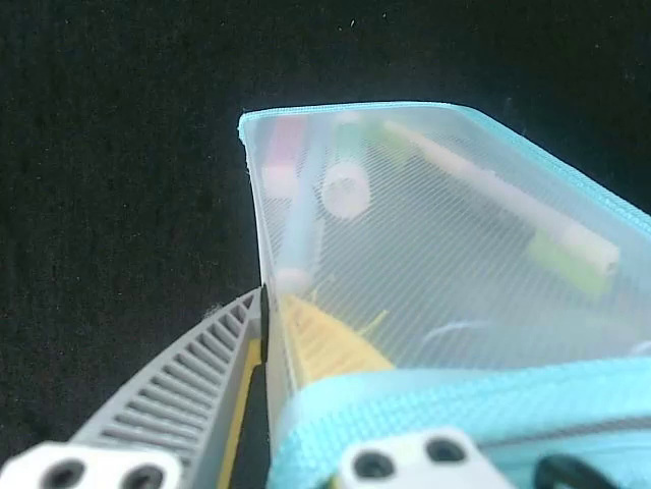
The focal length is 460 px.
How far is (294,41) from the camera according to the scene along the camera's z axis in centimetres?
22.8

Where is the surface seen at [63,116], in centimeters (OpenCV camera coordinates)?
(-12.1, -5.9, 22.5)

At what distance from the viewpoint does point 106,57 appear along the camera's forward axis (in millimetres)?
222

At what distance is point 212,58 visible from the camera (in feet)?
0.74

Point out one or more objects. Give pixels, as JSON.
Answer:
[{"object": "stationery", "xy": [346, 187]}]

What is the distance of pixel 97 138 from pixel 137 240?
0.05m

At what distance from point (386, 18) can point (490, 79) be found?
2.42 inches

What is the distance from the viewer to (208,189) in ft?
0.77

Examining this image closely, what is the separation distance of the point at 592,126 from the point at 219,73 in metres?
0.19

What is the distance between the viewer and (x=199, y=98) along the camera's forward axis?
22.8 cm

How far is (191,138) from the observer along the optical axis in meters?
0.23

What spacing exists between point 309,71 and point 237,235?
0.09 m

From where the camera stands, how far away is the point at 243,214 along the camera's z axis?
0.24 meters

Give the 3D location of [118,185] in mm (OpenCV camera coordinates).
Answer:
(-97, -26, 231)

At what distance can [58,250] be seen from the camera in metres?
0.23
